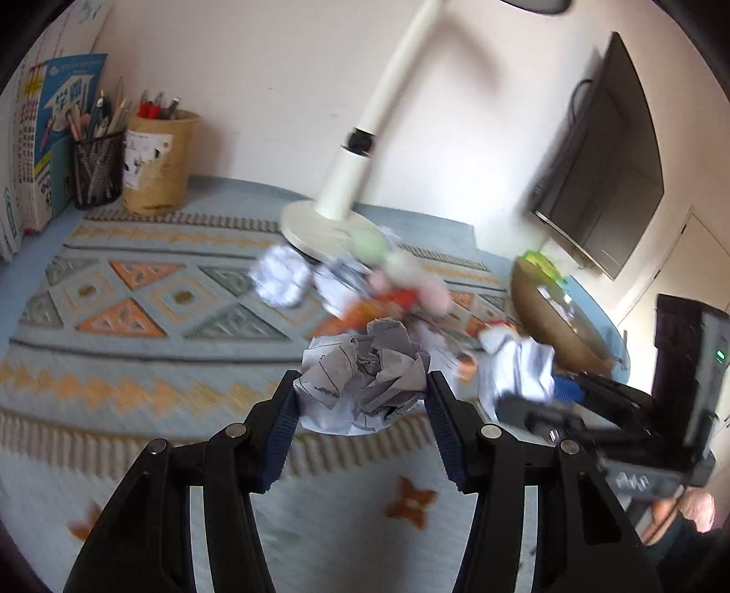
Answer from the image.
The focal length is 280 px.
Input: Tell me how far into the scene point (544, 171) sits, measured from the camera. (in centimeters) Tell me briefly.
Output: Seen from the camera, point (544, 171) lies at a depth of 51.1 centimeters.
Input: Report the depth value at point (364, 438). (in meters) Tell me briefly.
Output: Point (364, 438) lies at roughly 0.181 meters from the camera.
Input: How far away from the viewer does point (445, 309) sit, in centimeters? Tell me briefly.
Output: Point (445, 309) lies at roughly 24.2 centimeters from the camera.
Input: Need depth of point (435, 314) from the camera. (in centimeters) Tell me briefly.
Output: Point (435, 314) is at a depth of 24.4 centimeters.
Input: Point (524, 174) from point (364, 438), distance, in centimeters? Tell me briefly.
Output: Point (364, 438) lies at a distance from point (524, 174) of about 62.3 centimeters.
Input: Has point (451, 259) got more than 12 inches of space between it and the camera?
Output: yes
